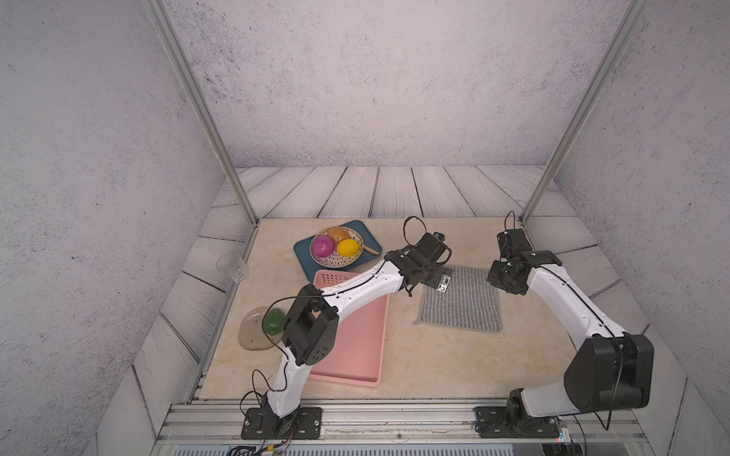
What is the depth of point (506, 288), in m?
0.77
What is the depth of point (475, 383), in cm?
81.5
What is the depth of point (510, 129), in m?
0.97
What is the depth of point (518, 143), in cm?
101.1
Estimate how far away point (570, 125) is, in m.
0.94
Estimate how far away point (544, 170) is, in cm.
108.5
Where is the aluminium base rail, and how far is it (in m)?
(312, 421), 0.745 m
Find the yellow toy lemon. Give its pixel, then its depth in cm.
(349, 247), 108.0 cm
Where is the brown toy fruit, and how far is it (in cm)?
(338, 234), 111.0 cm
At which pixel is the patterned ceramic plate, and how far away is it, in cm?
(336, 260), 108.3 cm
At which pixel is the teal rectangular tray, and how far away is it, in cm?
(368, 239), 115.4 cm
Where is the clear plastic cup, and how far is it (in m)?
(232, 263), 1.048 m
